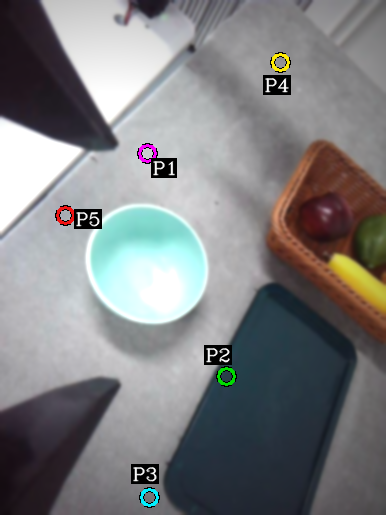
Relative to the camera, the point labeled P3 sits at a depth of 33.0 centimetres.
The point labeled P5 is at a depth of 38.1 centimetres.
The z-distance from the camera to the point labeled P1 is 44.8 centimetres.
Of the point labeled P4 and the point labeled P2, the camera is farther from the point labeled P4.
